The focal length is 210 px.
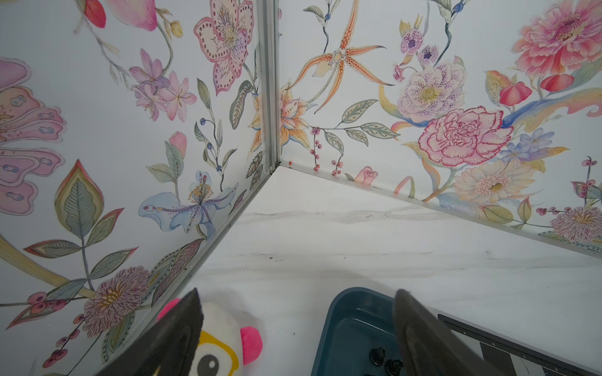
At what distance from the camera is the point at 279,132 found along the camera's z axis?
607 millimetres

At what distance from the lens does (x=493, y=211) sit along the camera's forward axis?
1.674 feet

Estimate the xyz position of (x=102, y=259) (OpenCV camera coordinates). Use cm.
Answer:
(-25.6, 9.4, 27.6)

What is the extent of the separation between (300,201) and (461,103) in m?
0.386

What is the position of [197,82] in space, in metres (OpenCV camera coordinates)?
(-0.163, -0.152, 0.342)

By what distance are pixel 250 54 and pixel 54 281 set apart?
1.482 feet

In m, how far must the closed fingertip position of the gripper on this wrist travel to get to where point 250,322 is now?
0.276

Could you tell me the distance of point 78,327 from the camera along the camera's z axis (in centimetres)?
26.8

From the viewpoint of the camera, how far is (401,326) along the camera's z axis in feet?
0.289

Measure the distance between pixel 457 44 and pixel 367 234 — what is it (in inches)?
14.62

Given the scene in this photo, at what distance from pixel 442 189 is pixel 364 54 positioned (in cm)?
35.7

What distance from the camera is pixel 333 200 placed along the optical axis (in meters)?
0.519

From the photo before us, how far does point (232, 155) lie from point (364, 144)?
0.327 meters

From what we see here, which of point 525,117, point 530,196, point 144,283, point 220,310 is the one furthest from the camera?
point 530,196

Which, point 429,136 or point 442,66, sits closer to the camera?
point 442,66

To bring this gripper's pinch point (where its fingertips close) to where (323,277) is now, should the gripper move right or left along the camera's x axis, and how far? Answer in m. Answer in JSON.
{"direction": "right", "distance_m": 0.046}

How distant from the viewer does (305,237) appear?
0.435 m

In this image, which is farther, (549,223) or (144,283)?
(549,223)

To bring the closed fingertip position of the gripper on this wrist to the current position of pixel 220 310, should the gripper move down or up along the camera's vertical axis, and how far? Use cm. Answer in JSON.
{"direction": "down", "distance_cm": 10.2}

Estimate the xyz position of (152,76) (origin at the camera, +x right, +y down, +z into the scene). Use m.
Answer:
(-0.190, -0.129, 0.276)

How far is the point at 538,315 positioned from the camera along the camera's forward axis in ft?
1.128

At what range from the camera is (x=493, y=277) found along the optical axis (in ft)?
1.278

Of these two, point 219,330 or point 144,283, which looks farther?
point 144,283

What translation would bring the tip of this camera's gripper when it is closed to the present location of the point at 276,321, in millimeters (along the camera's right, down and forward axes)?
(-32, 146, 226)

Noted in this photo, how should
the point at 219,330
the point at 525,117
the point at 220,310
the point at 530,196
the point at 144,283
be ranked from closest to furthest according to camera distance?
the point at 219,330 → the point at 220,310 → the point at 144,283 → the point at 525,117 → the point at 530,196

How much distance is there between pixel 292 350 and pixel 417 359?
0.890 ft

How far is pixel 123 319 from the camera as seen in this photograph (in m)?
0.325
